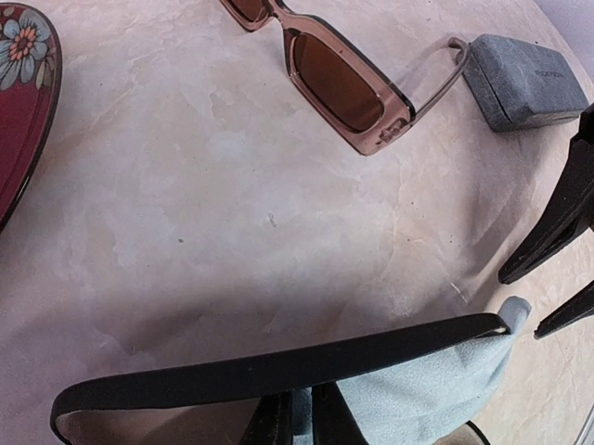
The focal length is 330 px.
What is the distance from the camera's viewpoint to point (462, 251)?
0.16 metres

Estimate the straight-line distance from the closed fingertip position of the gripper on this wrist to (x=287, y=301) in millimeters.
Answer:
38

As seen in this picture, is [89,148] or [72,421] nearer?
[72,421]

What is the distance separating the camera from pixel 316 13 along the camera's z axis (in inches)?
6.66

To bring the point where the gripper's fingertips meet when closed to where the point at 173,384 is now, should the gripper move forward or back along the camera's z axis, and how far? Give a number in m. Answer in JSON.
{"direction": "back", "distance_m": 0.021}

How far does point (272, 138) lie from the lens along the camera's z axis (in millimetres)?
141

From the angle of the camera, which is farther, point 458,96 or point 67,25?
point 458,96

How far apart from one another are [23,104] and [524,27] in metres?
0.46

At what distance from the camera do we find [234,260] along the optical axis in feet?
0.41

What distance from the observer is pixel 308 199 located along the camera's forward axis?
0.455 feet

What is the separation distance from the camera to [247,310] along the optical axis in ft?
0.40

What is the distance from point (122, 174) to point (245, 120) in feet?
0.19

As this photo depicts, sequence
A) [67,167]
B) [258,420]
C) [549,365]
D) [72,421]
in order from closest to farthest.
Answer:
[258,420], [72,421], [67,167], [549,365]

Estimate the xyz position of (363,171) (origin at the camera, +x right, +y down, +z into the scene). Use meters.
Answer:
(0.031, -0.024, 0.150)

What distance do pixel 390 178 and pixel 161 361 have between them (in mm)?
129

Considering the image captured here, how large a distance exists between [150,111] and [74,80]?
0.05m

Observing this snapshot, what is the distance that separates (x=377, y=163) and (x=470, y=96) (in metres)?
0.11

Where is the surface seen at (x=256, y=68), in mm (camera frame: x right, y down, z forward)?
(-20, -76, 147)

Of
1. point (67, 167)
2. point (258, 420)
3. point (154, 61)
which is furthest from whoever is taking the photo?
point (154, 61)

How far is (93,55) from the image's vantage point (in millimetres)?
124

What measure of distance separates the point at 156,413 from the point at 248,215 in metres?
0.09

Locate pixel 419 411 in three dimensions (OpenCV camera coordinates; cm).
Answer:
(4.6, 7.1, 10.4)

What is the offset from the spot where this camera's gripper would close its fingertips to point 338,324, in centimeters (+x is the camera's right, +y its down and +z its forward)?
(1.5, -0.9, 3.6)

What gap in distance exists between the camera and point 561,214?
0.364 feet

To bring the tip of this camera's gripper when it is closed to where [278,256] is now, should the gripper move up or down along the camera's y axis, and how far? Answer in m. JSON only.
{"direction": "up", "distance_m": 0.038}

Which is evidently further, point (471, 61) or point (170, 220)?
point (471, 61)

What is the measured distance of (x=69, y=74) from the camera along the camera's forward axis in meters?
0.12
